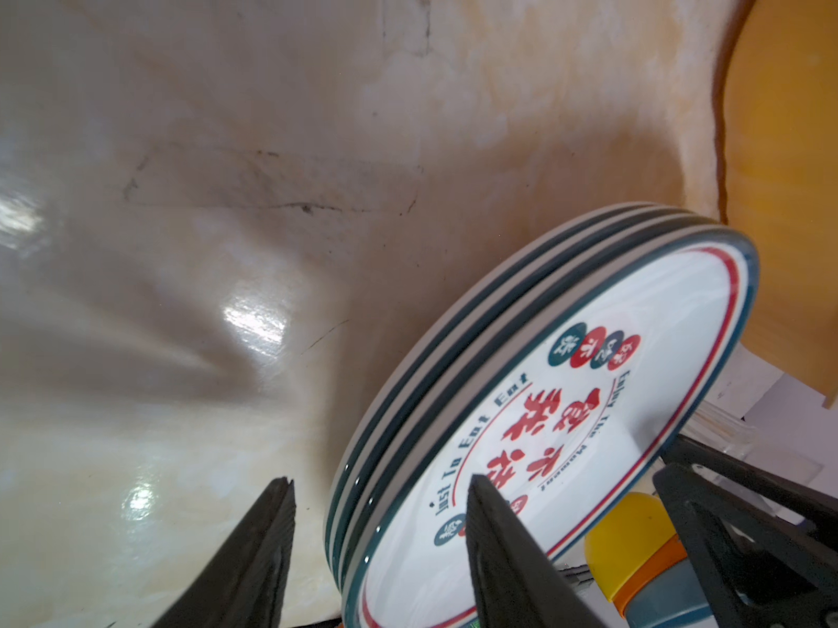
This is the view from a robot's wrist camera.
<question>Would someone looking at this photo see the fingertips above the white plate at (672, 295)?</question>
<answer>no</answer>
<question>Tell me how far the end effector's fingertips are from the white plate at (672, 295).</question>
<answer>about 125 millimeters</answer>
